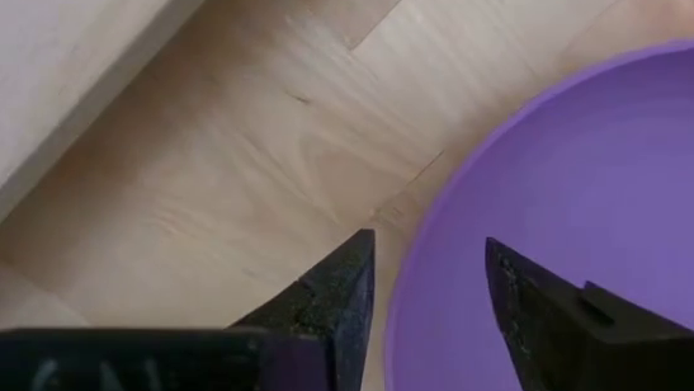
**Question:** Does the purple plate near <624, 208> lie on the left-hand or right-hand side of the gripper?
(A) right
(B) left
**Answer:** A

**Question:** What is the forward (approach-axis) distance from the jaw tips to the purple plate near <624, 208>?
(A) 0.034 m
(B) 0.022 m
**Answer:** A

